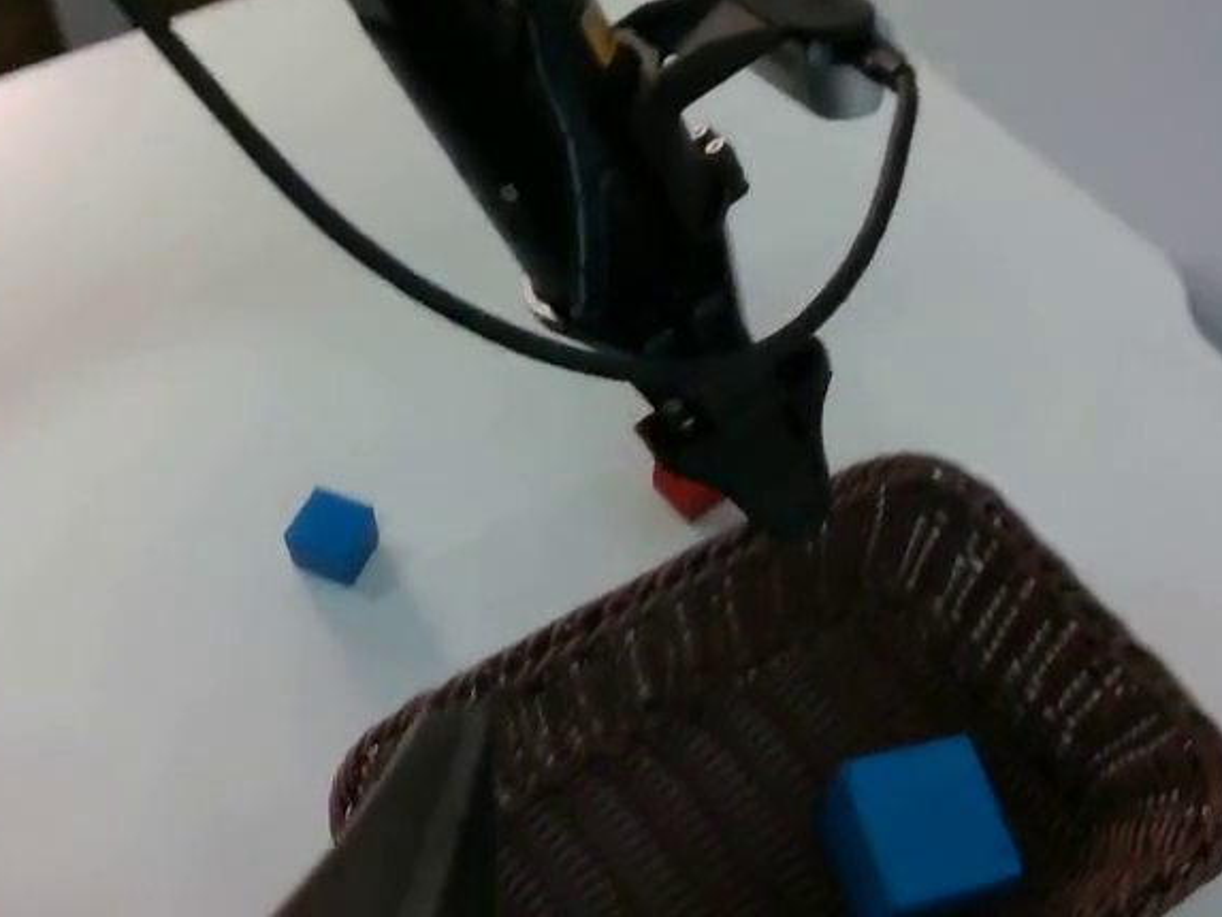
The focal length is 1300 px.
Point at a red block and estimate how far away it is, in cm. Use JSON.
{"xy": [694, 500], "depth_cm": 59.7}
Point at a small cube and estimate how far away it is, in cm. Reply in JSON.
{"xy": [913, 826], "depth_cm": 45.5}
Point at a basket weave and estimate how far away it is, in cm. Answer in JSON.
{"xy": [674, 724], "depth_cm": 53.6}
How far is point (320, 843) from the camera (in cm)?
51.3
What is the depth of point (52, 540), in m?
0.592
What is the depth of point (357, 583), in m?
0.583
